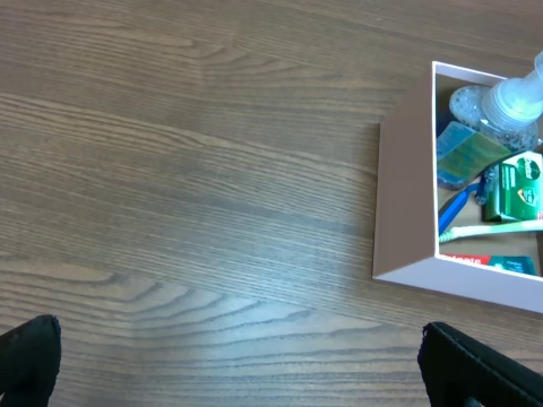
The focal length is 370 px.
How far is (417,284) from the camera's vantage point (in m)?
0.36

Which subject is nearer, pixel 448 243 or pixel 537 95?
pixel 537 95

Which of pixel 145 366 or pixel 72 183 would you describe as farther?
pixel 72 183

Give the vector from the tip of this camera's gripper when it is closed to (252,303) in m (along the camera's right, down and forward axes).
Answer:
(-0.009, 0.058, 0.241)

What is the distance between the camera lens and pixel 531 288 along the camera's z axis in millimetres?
308

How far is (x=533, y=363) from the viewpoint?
370mm

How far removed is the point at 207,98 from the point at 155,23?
0.12 m

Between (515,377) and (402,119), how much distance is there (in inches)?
13.49

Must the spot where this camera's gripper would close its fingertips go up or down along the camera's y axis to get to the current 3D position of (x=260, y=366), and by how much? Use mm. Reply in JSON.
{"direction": "down", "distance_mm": 108}

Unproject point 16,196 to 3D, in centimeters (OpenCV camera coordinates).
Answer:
(-23.9, -0.7, 32.5)

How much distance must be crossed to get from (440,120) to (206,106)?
0.771 feet

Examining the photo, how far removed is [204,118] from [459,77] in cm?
25.2

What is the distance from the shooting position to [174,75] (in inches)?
15.98

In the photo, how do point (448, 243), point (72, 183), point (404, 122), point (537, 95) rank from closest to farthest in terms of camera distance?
point (537, 95), point (72, 183), point (404, 122), point (448, 243)

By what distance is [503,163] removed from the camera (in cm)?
41.2

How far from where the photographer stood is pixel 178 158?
371 millimetres

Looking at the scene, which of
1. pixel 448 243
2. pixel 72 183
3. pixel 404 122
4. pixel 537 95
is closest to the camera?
pixel 537 95

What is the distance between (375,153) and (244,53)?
192 millimetres

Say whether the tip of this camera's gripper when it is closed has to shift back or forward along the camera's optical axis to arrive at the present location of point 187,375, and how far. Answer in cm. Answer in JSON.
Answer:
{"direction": "forward", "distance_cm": 20.9}

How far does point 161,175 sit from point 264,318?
170mm

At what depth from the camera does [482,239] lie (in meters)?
0.41

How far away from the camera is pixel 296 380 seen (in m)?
0.32

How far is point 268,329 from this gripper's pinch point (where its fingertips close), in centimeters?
24.9

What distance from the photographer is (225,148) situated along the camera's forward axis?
1.265 feet

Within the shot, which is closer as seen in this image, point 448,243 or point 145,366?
point 145,366

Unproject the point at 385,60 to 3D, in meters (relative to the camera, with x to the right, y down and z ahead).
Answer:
(0.142, -0.180, 0.473)

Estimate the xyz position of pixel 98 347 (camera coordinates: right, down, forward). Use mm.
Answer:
(-145, 121, 297)
